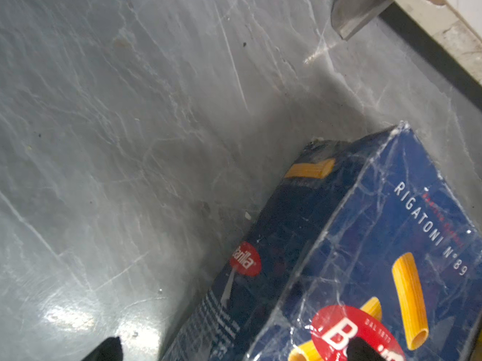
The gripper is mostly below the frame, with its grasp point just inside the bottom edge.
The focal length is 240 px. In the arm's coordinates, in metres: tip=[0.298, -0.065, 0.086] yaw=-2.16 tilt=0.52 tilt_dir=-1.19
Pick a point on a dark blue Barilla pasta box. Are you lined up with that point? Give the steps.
Dark blue Barilla pasta box: at (362, 257)
Where the gripper would land: (216, 320)
Offset right in the image ≈ 0.073 m
Offset up in the image ≈ 0.028 m
Image right, in the arm's axes = (cos(yaw), sin(yaw)) = (cos(-2.16), sin(-2.16)) = (-0.556, -0.831)
Image up, in the arm's axes = (-sin(yaw), cos(yaw)) = (0.831, -0.556)
Move = offset right · image right + offset up · image up = 0.073 · (-0.556, -0.831) + 0.028 · (0.831, -0.556) = (-0.017, -0.076) m
Target = tip + move = (0.298, -0.065) + (-0.017, -0.076) = (0.281, -0.141) m
Length of the move = √((-0.017)² + (-0.076)²) = 0.078 m
Lined up (within 0.02 m)? 0.078 ≥ 0.02, so no
